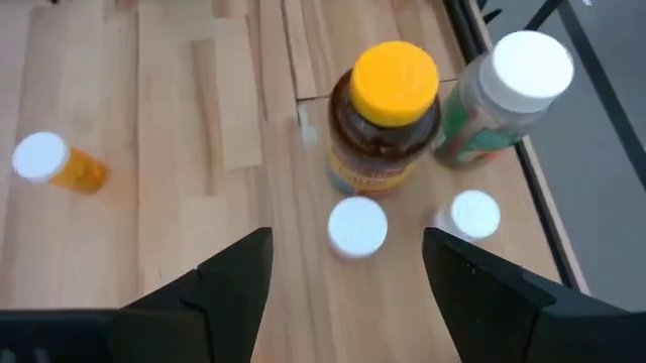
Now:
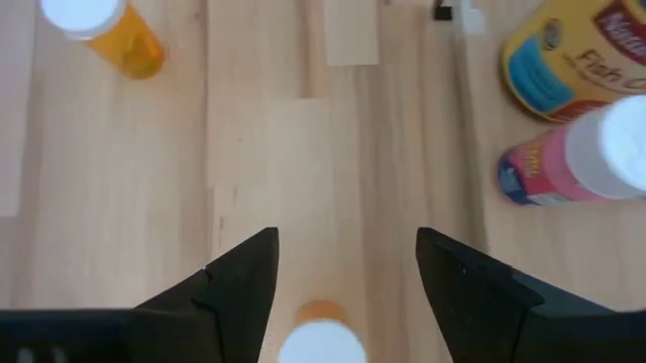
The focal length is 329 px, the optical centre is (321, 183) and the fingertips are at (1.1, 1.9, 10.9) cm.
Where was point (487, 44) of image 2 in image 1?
[319, 151]
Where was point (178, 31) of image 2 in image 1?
[116, 156]
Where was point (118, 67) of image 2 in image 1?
[72, 189]
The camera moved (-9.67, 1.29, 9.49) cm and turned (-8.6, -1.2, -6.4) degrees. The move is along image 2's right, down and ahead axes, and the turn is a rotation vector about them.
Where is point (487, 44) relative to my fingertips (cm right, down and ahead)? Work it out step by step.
Match in image 1: (319, 151)
Lens distortion: small
Corrected for the turn = (319, 151) rotated by (8.6, 1.2, 6.4) degrees = (332, 100)
Disparity in x = 332 - 487 = -155 px
Pixels from centre = 332 - 321 = 11 px
Depth = (focal length · move right - pixels from centre · move ahead) / disparity = (329 · (-9.67) - 11 · 9.49) / (-155) = (-3181.43 - 104.39) / (-155) = -3285.82 / (-155) = 21.2 cm
Right of the camera ≈ 10.8 cm
Down from the camera ≈ -9.1 cm
Offset = (right, down, depth) - fingertips = (10.8, -9.1, 21.2) - (1.1, 1.9, 10.9) = (9.7, -11.0, 10.3) cm
Between the fingers? no
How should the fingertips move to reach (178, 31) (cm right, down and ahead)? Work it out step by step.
Match in image 1: (116, 156)
Lens distortion: small
Corrected for the turn = (116, 156) rotated by (8.6, 1.2, 6.4) degrees = (127, 83)
Disparity in y = 83 - 31 = 52 px
Pixels from centre = 83 - 183 = -100 px
Depth = (focal length · move down - pixels from centre · move ahead) / disparity = (329 · 1.29 - (-100) · 9.49) / 52 = (424.41 - (-949)) / 52 = 1373.41 / 52 = 26.4 cm
Right of the camera ≈ -11.6 cm
Down from the camera ≈ -12.3 cm
Offset = (right, down, depth) - fingertips = (-11.6, -12.3, 26.4) - (1.1, 1.9, 10.9) = (-12.7, -14.2, 15.5) cm
Between the fingers? no
